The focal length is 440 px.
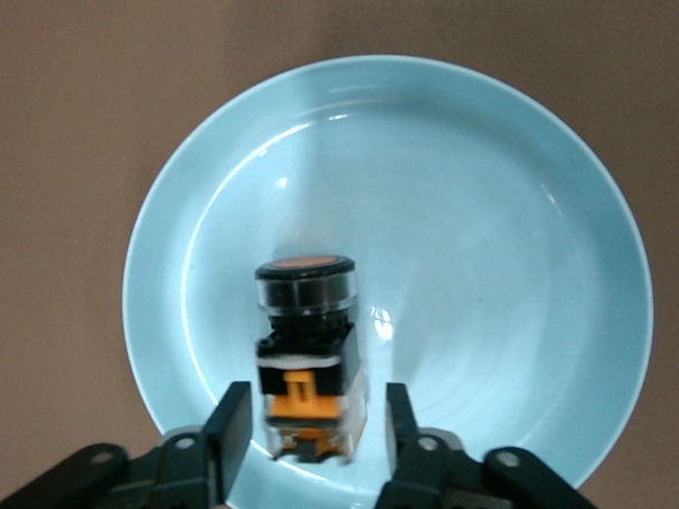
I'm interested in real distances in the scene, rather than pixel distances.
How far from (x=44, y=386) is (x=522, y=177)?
220mm

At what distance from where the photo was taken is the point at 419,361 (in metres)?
0.17

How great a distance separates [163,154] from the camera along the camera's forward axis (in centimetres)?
17.2

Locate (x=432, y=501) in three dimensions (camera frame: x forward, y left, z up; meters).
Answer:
(0.086, -0.019, -0.049)

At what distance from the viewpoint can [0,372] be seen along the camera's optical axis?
201mm

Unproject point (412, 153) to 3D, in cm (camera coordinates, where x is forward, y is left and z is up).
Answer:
(15.3, -2.6, 3.5)

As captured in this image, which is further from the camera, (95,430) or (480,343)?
(95,430)

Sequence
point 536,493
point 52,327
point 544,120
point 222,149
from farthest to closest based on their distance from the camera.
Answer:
point 52,327, point 222,149, point 544,120, point 536,493

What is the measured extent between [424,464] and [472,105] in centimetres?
10.9

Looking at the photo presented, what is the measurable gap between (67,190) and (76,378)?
8.4 cm

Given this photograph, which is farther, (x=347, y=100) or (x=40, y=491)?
(x=347, y=100)

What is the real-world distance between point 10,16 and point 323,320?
0.551 feet

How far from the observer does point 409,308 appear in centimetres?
16.5

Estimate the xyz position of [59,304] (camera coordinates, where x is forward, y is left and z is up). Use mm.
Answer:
(190, 122, -22)

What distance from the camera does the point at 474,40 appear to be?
0.497 ft

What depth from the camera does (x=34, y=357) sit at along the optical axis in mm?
197

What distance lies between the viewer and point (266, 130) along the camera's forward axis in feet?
0.51

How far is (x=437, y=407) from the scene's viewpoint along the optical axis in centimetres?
17.1

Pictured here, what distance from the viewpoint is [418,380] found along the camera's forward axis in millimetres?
170

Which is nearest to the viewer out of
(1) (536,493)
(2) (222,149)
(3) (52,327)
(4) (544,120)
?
(1) (536,493)

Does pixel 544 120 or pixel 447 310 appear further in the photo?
pixel 447 310

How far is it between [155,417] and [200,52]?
14.0 centimetres
